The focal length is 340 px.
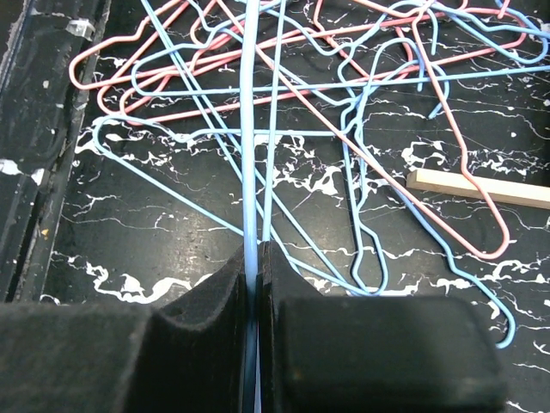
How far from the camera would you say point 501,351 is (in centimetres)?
3.1

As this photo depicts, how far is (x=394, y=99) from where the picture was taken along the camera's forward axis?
0.33 metres

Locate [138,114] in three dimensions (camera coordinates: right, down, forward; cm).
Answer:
(-13.2, -9.2, 32.5)

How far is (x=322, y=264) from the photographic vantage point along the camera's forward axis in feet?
0.98

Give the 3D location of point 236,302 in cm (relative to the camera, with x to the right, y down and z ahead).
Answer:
(-1.1, 2.7, 9.8)

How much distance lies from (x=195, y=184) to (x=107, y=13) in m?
0.21

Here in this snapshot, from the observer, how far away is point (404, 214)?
1.003ft

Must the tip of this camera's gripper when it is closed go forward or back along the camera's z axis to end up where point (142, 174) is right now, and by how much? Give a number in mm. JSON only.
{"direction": "forward", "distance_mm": 134}

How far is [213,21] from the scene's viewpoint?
34.1 cm

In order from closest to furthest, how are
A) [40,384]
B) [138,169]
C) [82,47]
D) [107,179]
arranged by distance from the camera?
1. [40,384]
2. [138,169]
3. [107,179]
4. [82,47]

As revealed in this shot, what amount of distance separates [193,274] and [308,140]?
0.526 ft

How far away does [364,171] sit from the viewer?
0.31 m

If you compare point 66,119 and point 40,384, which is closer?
point 40,384

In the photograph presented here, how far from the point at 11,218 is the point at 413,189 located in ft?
1.23

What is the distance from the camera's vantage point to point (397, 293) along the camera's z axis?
29.4 cm

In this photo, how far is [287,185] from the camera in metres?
0.31

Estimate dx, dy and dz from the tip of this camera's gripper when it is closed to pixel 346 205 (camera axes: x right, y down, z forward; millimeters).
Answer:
(73, -21, 159)

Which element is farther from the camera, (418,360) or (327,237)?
(327,237)

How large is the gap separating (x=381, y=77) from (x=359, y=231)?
15.1 cm

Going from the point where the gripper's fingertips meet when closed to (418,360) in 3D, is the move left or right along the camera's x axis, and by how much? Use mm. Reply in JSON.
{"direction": "right", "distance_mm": 21}

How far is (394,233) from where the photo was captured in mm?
303

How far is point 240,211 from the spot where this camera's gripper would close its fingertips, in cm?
16.0

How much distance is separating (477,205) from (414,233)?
6.5 cm

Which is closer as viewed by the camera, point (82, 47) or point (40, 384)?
point (40, 384)

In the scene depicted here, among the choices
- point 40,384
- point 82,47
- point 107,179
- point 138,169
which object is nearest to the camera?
point 40,384

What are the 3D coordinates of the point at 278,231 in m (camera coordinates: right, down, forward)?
(0.003, 0.019, 0.305)

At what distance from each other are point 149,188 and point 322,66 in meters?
0.20
